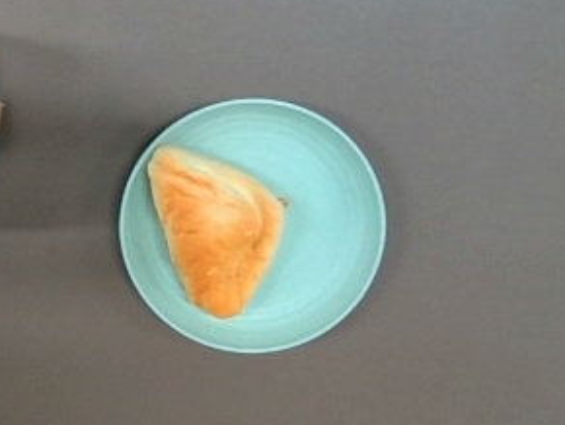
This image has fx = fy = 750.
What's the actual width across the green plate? The real width of the green plate is roughly 20.0 cm.
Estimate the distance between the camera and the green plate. The picture puts the green plate at a depth of 55.9 cm.
